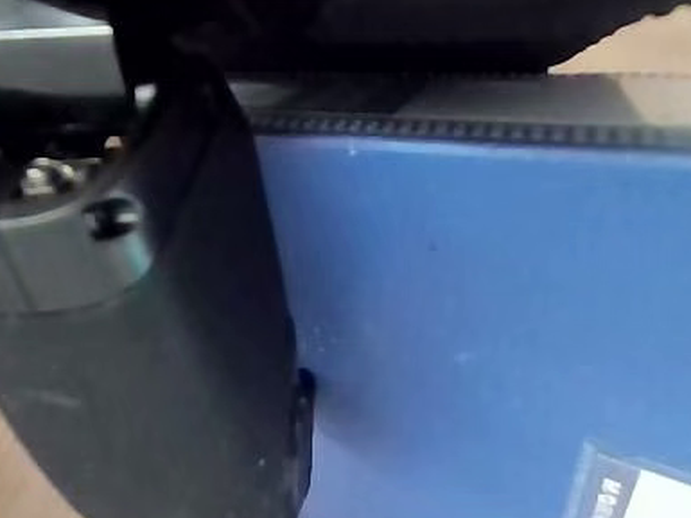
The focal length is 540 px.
Question: Looking at this photo, what's the depth of point (621,423)?
Answer: ~7.0 centimeters

Question: I want to know how far point (2,330) is from the camera.
Answer: ~5.1 centimeters

Question: Point (108,210) and point (148,515): which is further from the camera?
Answer: point (148,515)

Question: Camera-to-point (386,217) range?
Answer: ~6.7 centimeters

